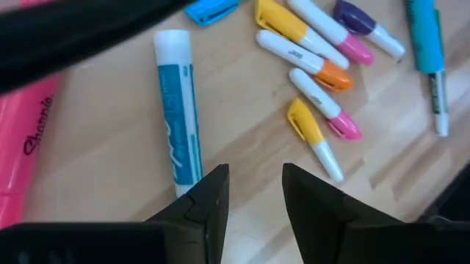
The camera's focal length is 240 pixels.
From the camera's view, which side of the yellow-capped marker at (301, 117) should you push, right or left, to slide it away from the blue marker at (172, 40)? left
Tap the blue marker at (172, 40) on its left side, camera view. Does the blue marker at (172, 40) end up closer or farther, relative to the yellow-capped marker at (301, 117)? closer
